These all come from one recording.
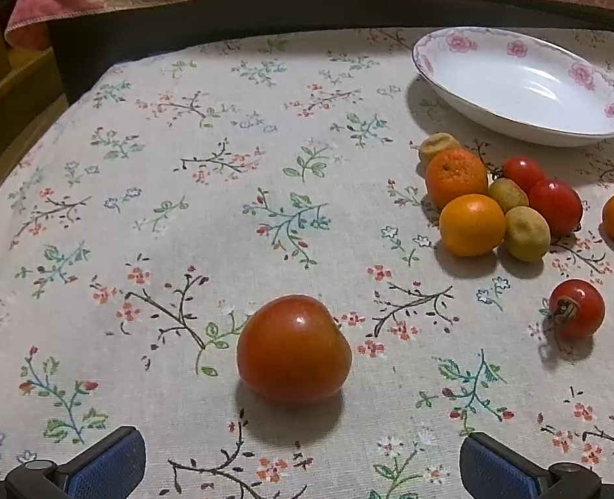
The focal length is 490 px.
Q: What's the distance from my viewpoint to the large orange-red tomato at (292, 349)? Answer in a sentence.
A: Looking through the camera, the large orange-red tomato at (292, 349) is about 170 mm away.
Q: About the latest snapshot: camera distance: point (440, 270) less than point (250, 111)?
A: yep
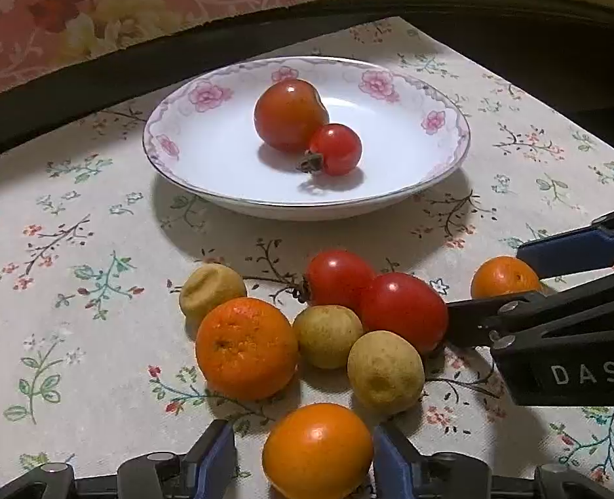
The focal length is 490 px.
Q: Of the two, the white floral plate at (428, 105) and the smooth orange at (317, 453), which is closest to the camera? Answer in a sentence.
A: Weighing the white floral plate at (428, 105) against the smooth orange at (317, 453) for camera distance, the nearer is the smooth orange.
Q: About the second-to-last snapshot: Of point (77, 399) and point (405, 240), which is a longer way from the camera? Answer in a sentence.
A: Comparing point (77, 399) with point (405, 240), the object at greater depth is point (405, 240).
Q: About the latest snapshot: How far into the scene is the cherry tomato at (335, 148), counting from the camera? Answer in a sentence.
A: The cherry tomato at (335, 148) is at a depth of 257 mm.
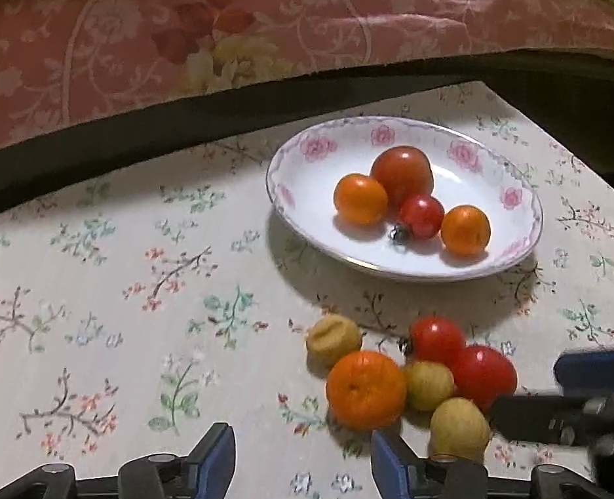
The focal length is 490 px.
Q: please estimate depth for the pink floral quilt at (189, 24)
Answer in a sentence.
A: The pink floral quilt at (189, 24) lies at roughly 337 mm from the camera.
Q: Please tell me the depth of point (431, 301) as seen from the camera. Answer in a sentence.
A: From the viewpoint of this photo, point (431, 301) is 280 mm away.
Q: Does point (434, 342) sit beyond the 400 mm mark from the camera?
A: nope
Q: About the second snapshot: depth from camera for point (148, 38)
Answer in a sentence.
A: From where the picture was taken, point (148, 38) is about 325 mm away.
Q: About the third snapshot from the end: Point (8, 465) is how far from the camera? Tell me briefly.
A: The scene depth at point (8, 465) is 160 mm.
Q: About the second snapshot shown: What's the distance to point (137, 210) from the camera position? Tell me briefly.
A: The camera sees point (137, 210) at a depth of 258 mm.
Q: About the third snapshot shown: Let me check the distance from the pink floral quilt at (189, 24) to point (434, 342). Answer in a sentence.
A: Taking depth into account, the pink floral quilt at (189, 24) and point (434, 342) are 284 mm apart.
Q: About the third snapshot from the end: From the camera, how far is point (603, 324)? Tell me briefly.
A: Point (603, 324) lies at roughly 219 mm from the camera.
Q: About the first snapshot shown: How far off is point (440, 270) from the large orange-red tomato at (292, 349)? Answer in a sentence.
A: The segment joining the large orange-red tomato at (292, 349) and point (440, 270) has a length of 107 mm.
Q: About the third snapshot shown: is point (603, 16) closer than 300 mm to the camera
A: nope
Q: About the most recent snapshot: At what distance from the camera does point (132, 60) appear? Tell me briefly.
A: The range from the camera to point (132, 60) is 333 mm.
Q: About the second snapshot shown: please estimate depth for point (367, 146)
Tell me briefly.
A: Point (367, 146) is at a depth of 296 mm.
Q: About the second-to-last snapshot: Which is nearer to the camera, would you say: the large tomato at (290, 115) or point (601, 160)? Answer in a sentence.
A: Between the large tomato at (290, 115) and point (601, 160), the lens is nearest to the large tomato at (290, 115).
